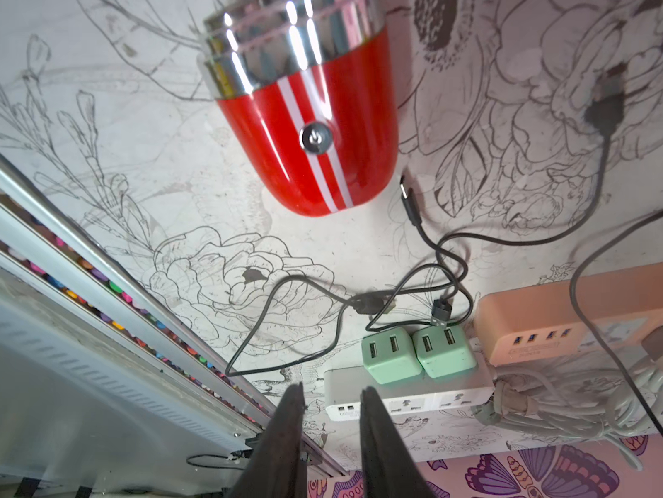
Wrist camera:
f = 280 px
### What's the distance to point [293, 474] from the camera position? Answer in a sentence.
Point [293, 474] is at a depth of 61 millimetres.

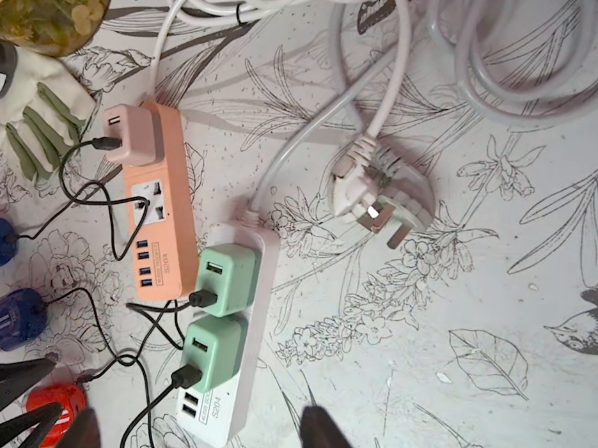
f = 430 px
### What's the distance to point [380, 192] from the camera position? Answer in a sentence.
Point [380, 192] is at a depth of 299 millimetres.

